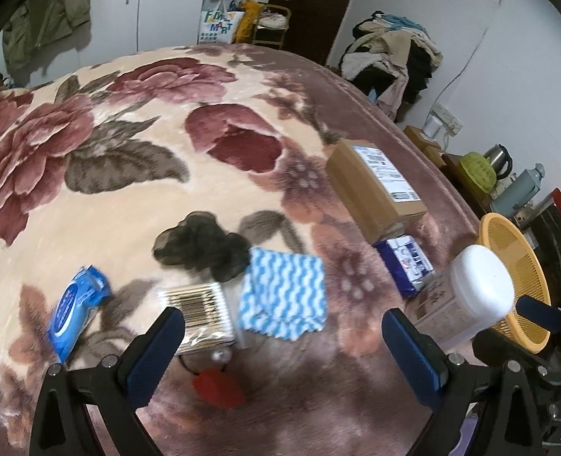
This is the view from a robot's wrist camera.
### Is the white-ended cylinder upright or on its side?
On its side

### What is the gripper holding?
Nothing

### What depth does the camera see the floral blanket near (125, 147) at? (Unit: centimetres) Reply in plain English.
The image puts the floral blanket near (125, 147) at a depth of 36.3 cm.

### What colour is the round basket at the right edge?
Yellow-orange

### Say whether the blue-and-white wavy cloth near (282, 294) is located less than 40 cm from the camera that shot this.
yes

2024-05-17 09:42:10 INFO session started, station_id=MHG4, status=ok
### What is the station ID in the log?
The station ID is MHG4.

